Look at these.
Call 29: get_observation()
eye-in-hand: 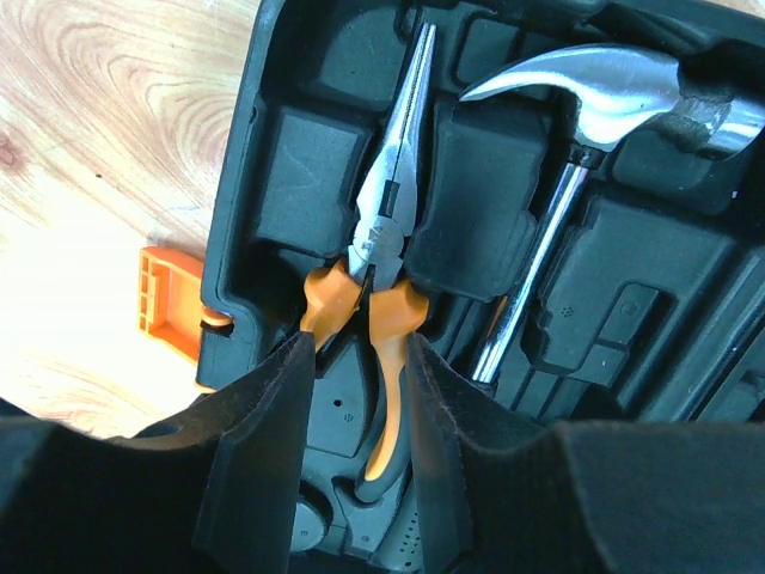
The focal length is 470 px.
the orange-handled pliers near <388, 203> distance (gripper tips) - 5 centimetres
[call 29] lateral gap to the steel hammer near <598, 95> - 6 centimetres right
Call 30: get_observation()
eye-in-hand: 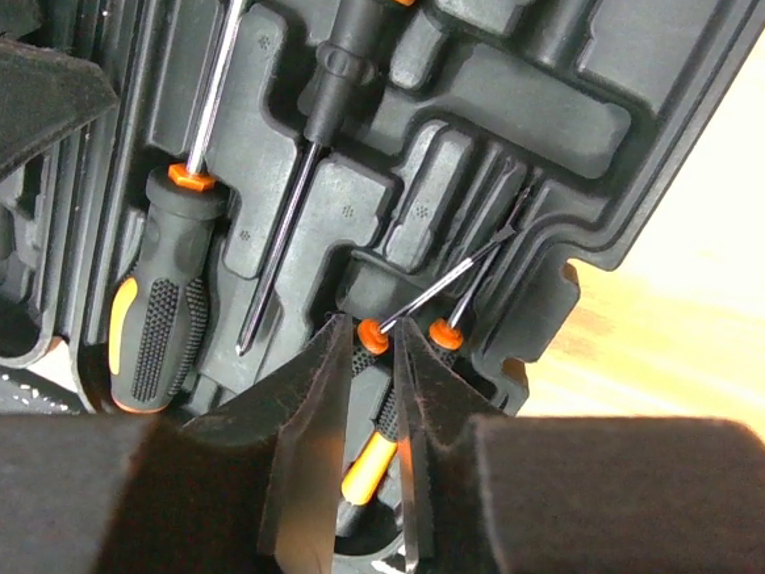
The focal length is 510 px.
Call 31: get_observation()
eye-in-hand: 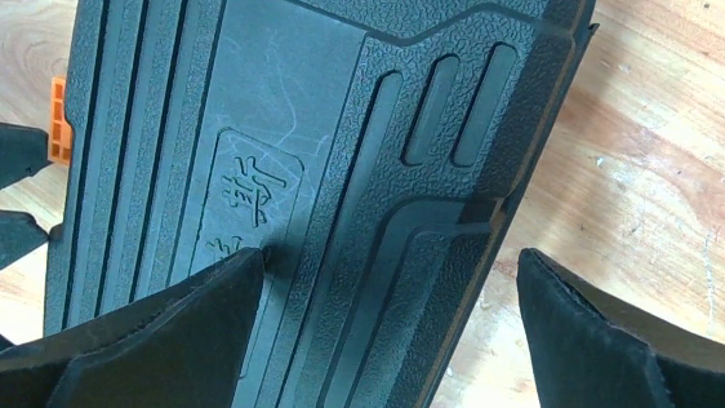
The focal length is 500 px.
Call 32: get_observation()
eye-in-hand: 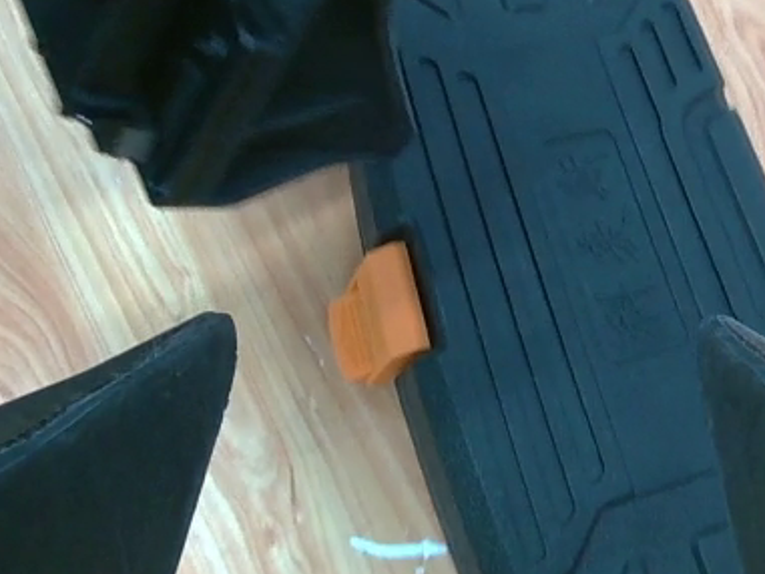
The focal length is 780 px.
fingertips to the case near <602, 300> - 11 centimetres
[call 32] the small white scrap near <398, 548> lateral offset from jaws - 3 centimetres left
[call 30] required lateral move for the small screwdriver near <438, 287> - right
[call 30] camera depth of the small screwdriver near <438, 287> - 15 centimetres
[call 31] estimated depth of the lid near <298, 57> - 13 centimetres
